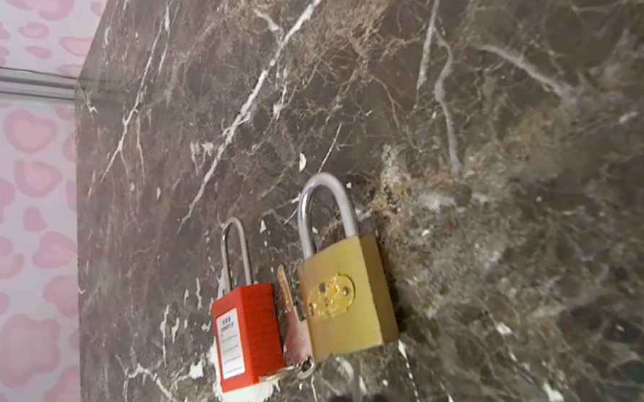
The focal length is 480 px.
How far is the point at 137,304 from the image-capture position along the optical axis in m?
0.482

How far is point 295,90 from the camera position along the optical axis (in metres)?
0.251

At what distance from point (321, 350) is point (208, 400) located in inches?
6.63

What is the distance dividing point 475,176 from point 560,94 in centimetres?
3.7

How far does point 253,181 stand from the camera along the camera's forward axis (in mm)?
288

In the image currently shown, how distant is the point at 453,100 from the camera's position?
0.165m

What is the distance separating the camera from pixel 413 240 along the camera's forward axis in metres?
0.183

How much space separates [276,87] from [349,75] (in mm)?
65

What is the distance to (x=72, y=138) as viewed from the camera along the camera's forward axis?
2.744 ft

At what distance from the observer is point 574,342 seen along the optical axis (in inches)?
5.29

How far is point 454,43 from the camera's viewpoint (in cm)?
16.3

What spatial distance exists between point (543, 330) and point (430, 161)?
0.211ft

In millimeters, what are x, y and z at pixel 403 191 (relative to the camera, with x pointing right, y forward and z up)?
(32, 188, 4)

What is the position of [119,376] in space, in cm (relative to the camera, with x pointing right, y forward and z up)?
(-20.5, 53.2, -16.5)

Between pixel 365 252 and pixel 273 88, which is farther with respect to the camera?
pixel 273 88

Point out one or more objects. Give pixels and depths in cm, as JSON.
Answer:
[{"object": "brass padlock", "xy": [344, 306], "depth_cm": 19.2}]

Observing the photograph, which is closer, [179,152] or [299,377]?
[299,377]

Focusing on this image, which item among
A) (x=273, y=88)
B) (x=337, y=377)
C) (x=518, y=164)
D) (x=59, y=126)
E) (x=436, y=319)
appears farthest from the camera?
(x=59, y=126)
